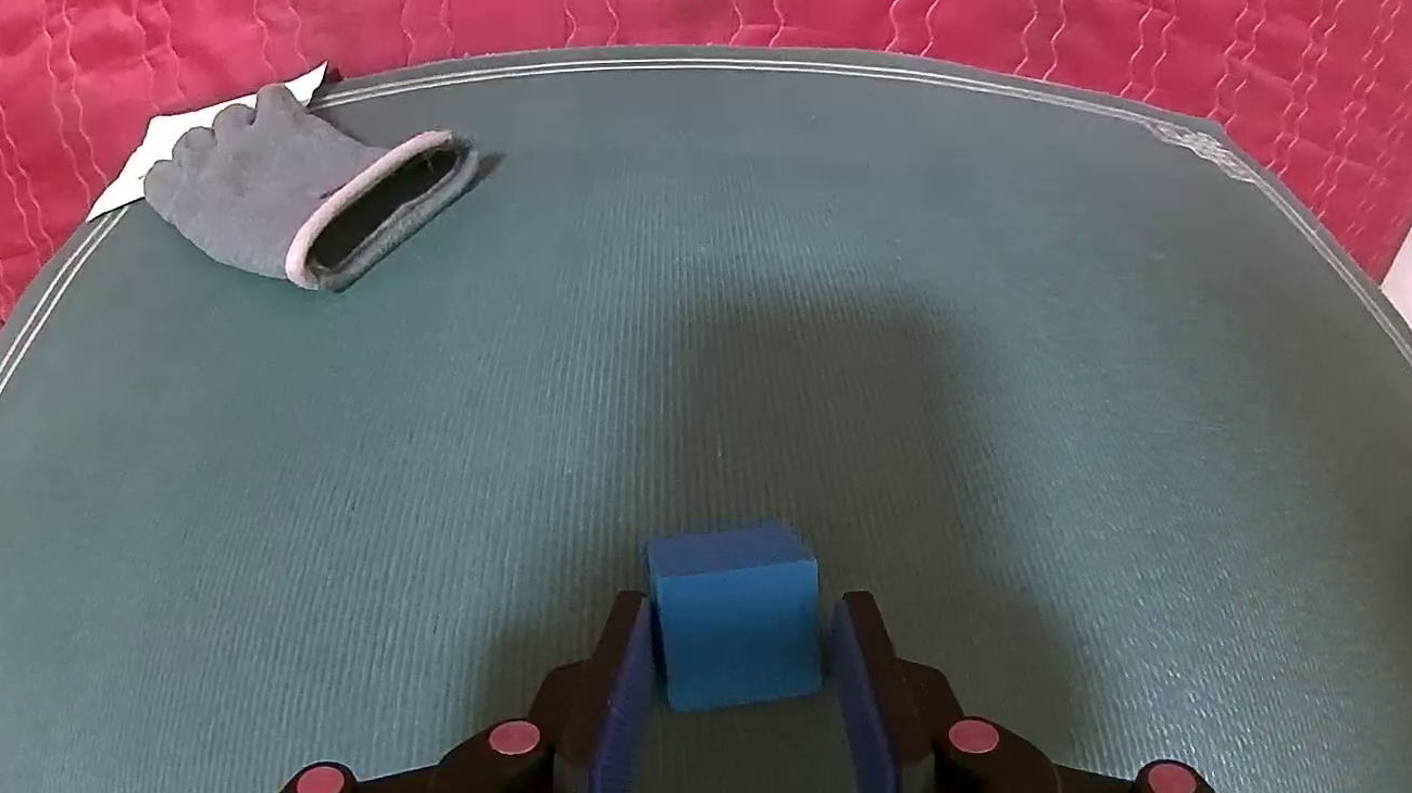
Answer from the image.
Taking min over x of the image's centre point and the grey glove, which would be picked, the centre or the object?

the object

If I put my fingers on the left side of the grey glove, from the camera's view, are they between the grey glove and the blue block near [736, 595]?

no

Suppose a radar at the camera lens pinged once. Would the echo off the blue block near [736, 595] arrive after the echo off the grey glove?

no

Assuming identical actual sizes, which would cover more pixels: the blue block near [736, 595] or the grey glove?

the blue block

